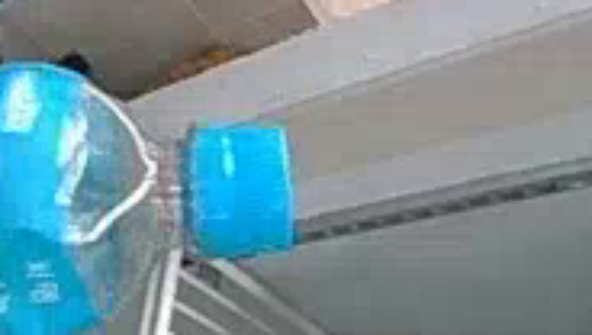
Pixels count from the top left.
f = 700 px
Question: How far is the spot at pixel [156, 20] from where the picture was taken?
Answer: About 125.1 cm

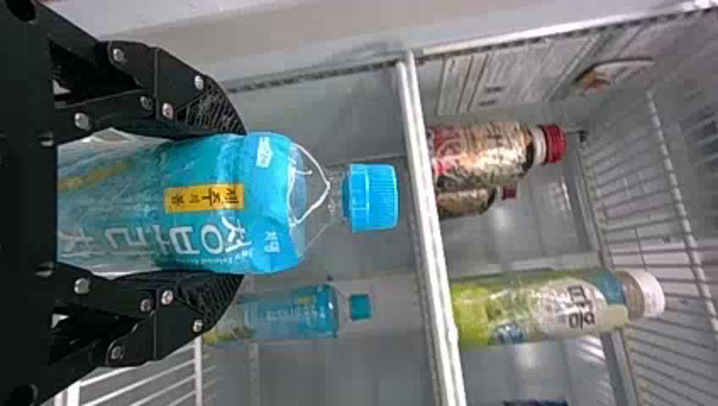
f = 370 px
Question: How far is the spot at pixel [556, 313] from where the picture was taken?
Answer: About 29.3 cm

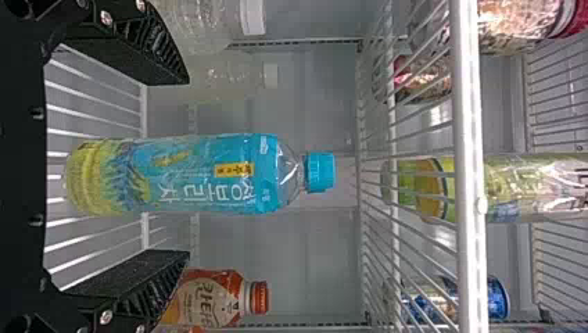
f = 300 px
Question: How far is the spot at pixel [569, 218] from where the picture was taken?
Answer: About 23.4 cm

